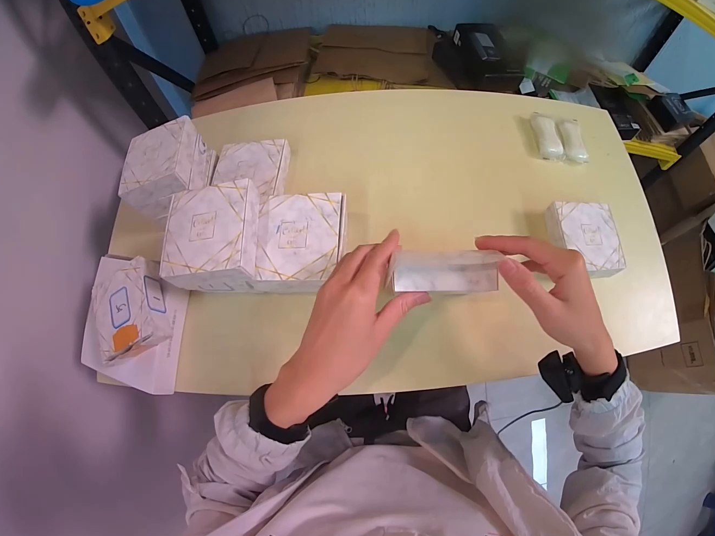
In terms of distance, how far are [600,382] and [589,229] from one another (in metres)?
0.233

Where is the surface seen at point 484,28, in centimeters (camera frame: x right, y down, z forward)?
(27.3, -57.4, 59.4)

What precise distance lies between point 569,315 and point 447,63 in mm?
704

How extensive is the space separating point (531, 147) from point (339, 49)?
1.878ft

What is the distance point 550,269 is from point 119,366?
553mm

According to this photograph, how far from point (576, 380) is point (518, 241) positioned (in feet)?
0.577

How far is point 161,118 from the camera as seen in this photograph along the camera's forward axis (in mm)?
599

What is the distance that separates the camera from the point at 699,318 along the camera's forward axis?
1.940 ft

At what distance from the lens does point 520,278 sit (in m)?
0.256

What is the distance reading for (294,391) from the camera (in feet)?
0.936

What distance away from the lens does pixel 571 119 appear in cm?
47.9

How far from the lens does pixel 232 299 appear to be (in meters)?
0.443

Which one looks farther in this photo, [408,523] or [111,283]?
[111,283]

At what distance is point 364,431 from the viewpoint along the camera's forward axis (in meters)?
0.527

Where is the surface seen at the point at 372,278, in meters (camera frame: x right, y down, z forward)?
(0.013, 0.009, 0.292)

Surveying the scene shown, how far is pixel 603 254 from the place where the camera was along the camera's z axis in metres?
0.375

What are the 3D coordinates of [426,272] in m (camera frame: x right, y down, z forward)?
(0.066, 0.004, 0.316)

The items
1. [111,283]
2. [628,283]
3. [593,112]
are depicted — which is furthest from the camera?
[593,112]

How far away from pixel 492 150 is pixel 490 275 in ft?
0.906

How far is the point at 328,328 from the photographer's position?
0.920 feet

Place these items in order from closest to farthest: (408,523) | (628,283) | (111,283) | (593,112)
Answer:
(408,523) → (111,283) → (628,283) → (593,112)

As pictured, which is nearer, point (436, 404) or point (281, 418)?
point (281, 418)
